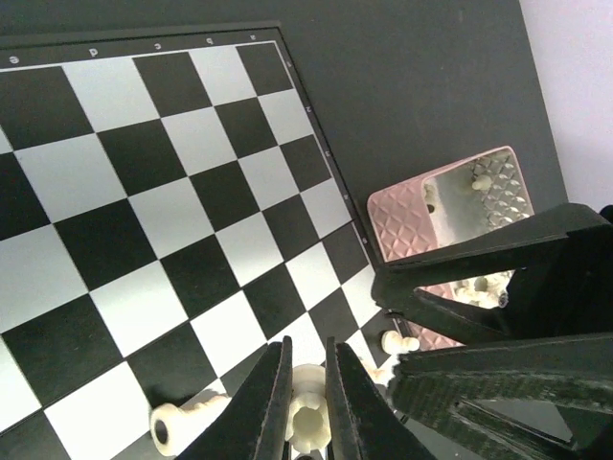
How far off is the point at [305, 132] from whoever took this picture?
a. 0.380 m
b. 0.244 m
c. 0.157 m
b
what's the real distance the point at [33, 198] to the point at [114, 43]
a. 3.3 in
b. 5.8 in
a
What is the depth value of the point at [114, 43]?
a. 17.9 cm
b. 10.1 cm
a
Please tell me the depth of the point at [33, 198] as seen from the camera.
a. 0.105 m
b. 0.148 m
b
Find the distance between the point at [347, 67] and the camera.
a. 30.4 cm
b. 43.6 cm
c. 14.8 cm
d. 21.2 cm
a
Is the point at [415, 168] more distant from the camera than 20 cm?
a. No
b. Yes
b
